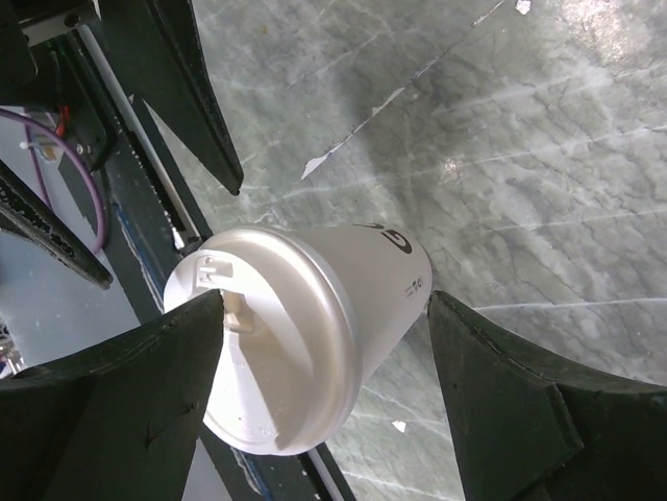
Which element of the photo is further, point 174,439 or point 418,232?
point 418,232

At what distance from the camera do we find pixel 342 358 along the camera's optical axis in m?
0.13

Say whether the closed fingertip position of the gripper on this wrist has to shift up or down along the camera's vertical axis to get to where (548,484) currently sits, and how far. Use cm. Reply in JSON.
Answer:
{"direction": "down", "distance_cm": 2.1}

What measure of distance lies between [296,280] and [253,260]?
0.02 metres

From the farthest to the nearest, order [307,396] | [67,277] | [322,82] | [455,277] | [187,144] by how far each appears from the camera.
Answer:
[67,277] > [322,82] > [455,277] > [187,144] > [307,396]

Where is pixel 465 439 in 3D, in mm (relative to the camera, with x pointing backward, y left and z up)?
(-106, -32, -50)

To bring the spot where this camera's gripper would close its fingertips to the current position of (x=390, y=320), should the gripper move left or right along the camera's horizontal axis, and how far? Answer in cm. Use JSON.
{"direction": "right", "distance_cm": 2.6}

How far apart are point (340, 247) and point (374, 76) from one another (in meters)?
0.11

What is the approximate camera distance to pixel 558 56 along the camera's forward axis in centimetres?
17.9

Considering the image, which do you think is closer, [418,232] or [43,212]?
[43,212]

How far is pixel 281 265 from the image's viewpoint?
13.6cm

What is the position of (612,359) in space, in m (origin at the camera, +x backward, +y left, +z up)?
(-0.192, -0.128, -0.053)

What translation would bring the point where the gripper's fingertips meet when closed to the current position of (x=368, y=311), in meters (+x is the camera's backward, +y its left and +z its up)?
(-0.005, -0.015, -0.005)

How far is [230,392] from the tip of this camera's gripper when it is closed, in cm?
5.0

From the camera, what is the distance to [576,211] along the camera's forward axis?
187mm

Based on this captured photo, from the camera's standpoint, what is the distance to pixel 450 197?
0.717ft

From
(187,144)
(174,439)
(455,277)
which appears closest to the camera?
(174,439)

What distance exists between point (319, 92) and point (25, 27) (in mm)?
145

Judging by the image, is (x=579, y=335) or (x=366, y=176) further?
(x=366, y=176)

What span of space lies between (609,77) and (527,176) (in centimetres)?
5.1

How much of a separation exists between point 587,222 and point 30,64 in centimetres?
23.5

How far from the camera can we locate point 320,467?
322mm

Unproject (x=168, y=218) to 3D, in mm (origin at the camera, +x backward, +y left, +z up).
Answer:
(-357, 151, 26)

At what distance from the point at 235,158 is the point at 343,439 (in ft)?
0.75

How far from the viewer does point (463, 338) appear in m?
0.11

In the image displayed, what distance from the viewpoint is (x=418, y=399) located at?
0.26 metres

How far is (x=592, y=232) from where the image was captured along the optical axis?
18.6cm
